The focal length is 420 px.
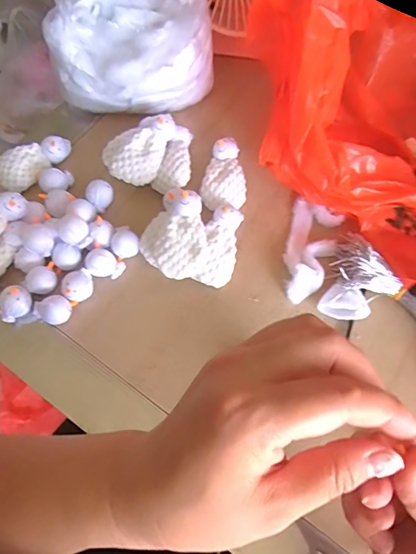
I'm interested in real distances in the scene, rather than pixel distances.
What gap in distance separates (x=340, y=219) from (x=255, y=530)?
0.31 meters

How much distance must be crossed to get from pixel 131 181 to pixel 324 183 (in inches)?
6.91

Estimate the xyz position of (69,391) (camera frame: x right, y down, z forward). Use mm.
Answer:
(-117, 97, 350)

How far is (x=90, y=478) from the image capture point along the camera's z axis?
0.19 m

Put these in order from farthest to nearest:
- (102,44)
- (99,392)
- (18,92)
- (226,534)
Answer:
(18,92) > (102,44) > (99,392) > (226,534)

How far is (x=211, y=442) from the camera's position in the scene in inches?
5.93

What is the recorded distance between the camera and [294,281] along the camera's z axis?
367 millimetres

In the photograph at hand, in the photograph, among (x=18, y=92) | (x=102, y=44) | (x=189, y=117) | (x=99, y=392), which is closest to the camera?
(x=99, y=392)

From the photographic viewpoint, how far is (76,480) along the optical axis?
0.19 m

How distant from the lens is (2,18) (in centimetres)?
109.6

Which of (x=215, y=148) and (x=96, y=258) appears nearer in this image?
(x=96, y=258)

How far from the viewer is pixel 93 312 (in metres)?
0.37

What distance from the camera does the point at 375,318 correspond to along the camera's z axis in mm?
368

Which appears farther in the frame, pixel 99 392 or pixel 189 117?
pixel 189 117

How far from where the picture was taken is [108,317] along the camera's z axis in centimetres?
37.1

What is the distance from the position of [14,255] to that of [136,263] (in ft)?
0.35

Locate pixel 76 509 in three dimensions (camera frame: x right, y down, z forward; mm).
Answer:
(-58, 103, 184)

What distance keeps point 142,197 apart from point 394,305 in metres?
0.26

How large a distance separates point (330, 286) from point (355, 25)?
239mm

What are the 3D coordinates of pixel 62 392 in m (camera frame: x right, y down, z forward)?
(-0.123, 0.097, 0.349)

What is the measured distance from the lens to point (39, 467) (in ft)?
0.68

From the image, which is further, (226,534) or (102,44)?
(102,44)
